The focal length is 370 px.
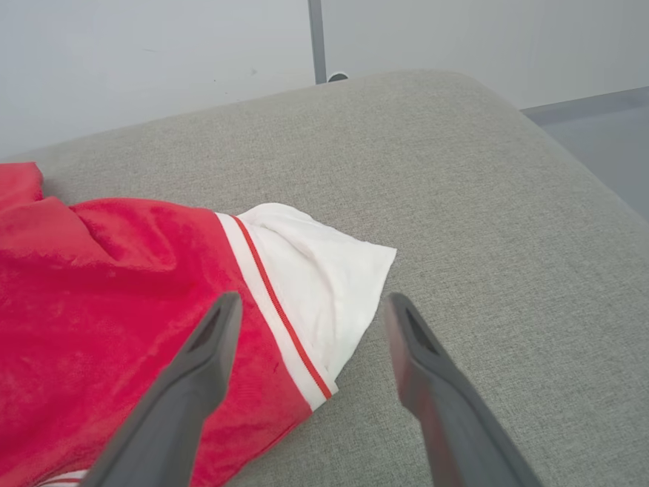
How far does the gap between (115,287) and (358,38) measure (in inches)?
23.47

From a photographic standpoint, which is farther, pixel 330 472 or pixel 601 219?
pixel 601 219

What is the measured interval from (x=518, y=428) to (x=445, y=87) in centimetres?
36.6

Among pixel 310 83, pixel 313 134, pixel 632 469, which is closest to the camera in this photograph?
pixel 632 469

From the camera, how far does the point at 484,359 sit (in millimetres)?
215

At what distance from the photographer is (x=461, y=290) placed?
0.794ft

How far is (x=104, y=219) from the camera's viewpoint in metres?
0.228

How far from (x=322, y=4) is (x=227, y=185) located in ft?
1.408

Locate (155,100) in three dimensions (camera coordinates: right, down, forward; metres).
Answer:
(-0.274, -0.233, 0.579)

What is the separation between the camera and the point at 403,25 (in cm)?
63.7

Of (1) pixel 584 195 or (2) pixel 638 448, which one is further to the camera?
(1) pixel 584 195

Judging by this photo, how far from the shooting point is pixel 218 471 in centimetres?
18.1

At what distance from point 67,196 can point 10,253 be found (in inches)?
5.96

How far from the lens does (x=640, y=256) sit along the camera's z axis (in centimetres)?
26.0

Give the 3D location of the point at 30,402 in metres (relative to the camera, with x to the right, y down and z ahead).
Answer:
(-0.153, 0.083, 0.181)

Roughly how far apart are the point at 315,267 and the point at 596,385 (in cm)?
17.0

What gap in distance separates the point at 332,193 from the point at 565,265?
6.83 inches

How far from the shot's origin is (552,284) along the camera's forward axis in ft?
0.805

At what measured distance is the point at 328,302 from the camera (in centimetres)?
21.5

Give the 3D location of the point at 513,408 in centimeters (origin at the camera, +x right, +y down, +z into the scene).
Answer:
(10.1, 8.8, 20.0)

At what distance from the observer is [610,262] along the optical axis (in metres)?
0.257

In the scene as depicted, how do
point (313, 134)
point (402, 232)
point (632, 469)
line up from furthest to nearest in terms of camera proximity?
point (313, 134) → point (402, 232) → point (632, 469)

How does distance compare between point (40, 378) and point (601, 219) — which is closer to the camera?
point (40, 378)
